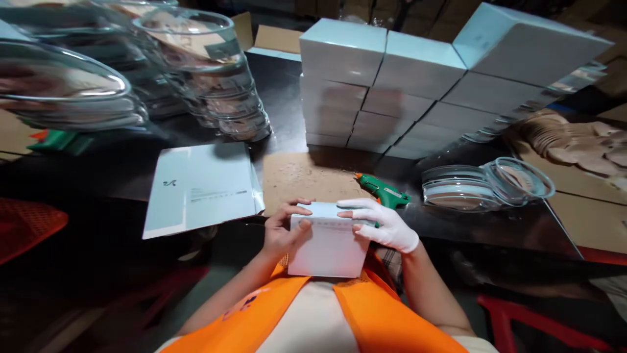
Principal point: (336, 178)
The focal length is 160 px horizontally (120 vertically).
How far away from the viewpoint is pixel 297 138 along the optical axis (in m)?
0.54

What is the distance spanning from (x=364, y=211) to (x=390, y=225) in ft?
0.18

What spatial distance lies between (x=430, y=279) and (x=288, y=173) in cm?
43.9

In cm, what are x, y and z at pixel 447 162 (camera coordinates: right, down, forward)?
(52.7, -9.9, 73.6)

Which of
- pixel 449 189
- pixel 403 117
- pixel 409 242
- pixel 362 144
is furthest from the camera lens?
pixel 362 144

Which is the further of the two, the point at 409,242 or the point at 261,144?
the point at 261,144

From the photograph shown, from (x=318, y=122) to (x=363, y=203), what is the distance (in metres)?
0.30

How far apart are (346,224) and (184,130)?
26.83 inches

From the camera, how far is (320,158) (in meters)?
0.50

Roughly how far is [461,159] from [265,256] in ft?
2.80

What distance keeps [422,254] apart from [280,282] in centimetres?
26.0

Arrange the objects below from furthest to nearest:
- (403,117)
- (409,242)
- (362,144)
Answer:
(362,144) > (403,117) > (409,242)

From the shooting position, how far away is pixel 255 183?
40.7cm

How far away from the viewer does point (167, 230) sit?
31.7cm

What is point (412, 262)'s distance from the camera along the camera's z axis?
0.890 feet

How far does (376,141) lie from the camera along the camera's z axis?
0.47 metres

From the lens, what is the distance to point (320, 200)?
42.1 centimetres

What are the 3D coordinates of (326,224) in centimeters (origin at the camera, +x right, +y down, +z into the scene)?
(-1.6, 10.0, 25.2)

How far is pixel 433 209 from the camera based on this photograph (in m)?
0.46

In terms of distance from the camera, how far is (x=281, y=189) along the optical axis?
429 mm

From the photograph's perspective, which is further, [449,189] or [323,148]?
[323,148]

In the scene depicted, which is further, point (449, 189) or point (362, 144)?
point (362, 144)

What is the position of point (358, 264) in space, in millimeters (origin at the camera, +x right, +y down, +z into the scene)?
(40, 210, 285)
